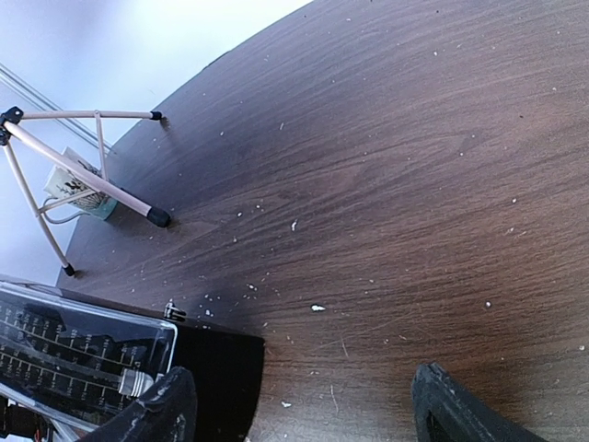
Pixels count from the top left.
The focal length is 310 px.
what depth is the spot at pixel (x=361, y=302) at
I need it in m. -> ~0.175 m
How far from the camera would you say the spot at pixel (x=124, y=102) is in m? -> ~0.695 m
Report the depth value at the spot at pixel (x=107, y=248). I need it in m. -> ~0.450 m
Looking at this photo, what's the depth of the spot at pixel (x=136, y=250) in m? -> ~0.376 m
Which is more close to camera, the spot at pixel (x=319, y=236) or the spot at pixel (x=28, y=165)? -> the spot at pixel (x=319, y=236)
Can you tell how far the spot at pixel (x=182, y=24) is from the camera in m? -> ~0.515 m
